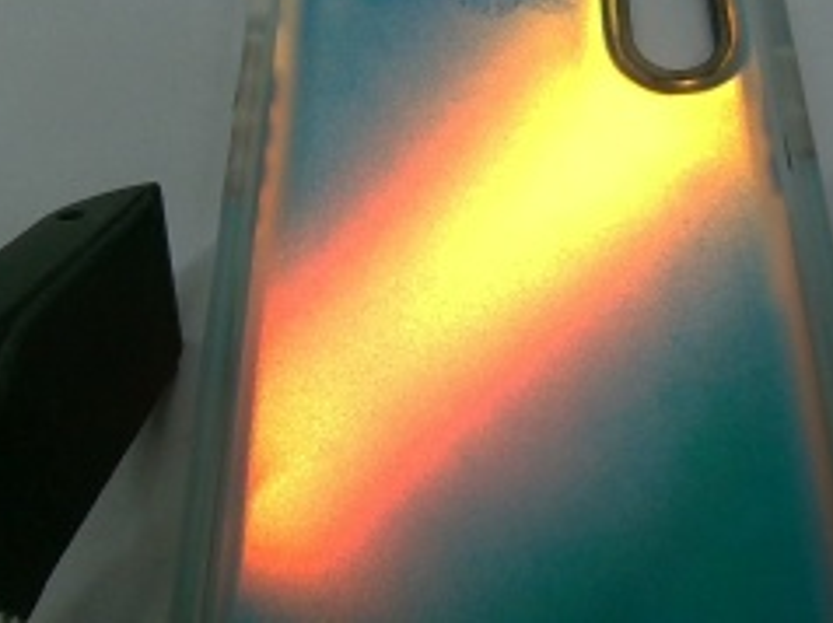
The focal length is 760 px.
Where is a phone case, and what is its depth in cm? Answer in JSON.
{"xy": [537, 428], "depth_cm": 9.2}
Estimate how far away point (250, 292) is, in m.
0.100
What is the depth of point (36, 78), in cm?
11.5
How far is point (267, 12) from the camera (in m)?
0.119
